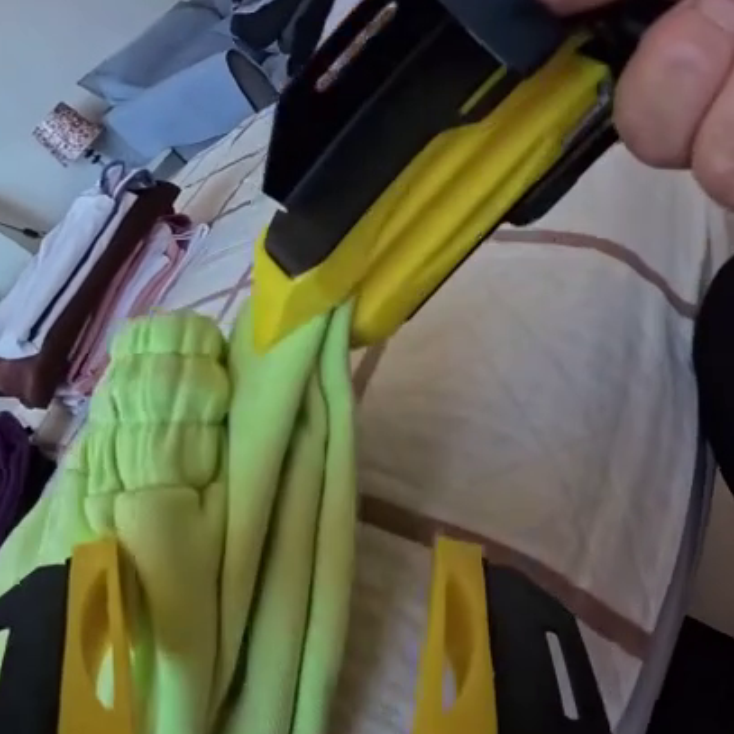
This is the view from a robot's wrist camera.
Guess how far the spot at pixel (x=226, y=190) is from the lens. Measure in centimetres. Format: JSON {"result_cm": 80.9}
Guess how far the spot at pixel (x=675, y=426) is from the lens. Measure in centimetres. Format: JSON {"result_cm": 25.6}
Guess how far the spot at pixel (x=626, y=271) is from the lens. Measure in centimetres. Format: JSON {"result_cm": 29.7}
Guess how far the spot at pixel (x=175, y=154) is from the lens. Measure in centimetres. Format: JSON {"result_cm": 240.3}
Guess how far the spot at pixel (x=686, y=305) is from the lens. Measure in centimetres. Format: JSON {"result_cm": 29.6}
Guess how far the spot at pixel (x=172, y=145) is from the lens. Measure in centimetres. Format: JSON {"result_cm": 239.2}
